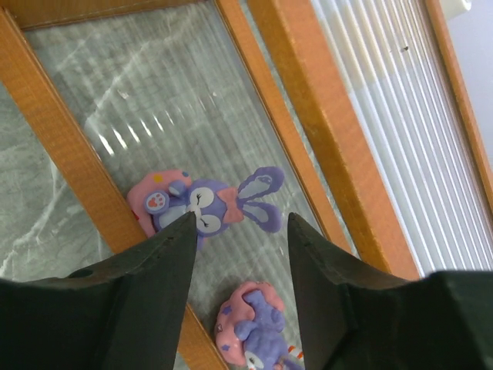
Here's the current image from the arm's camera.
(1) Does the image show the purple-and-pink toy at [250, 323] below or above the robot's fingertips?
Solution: below
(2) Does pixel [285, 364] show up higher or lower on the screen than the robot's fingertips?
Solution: lower
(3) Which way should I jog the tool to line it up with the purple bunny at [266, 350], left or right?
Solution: right
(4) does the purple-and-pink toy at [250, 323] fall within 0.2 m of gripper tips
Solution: yes
